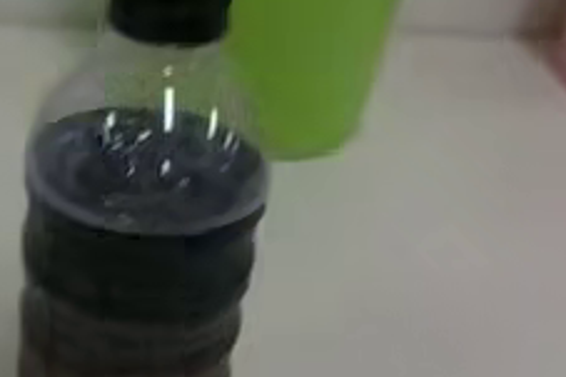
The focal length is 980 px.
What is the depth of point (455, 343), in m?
0.410
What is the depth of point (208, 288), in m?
0.265
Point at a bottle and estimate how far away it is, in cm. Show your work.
Position in the image: (140, 235)
Opposite edges: (25, 217), (257, 227)
Size in pixels = sqrt((257 - 25)^2 + (227 - 217)^2) = 232 px
Actual size: about 6.3 cm
Depth = focal length * actual size / size in pixels = 980 * 6.3 / 232 = 26.6 cm
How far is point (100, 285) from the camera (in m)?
0.259
